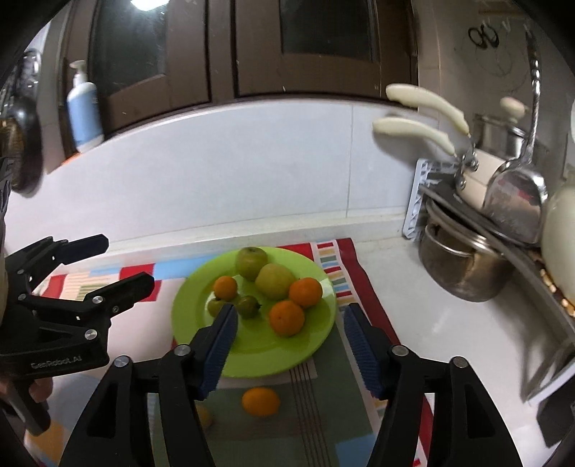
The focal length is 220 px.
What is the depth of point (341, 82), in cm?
30.4
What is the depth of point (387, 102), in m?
0.332
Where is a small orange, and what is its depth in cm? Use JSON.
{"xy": [286, 315], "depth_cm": 23.4}
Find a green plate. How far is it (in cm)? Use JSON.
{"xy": [258, 352], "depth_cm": 22.6}
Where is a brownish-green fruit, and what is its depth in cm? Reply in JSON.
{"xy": [250, 260], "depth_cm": 30.4}
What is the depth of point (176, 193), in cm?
31.2
